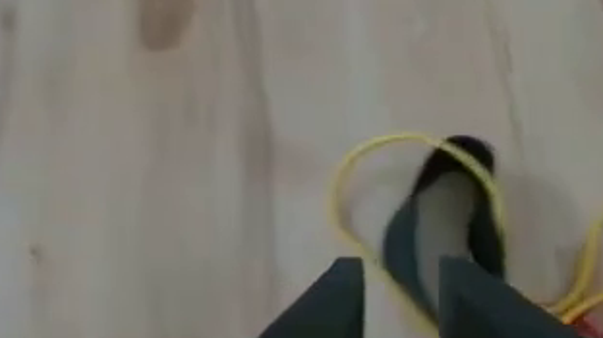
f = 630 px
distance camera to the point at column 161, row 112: 20.0 centimetres
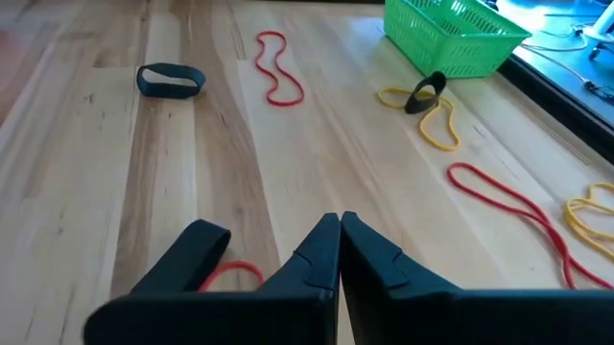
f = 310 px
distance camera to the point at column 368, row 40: 40.2 centimetres
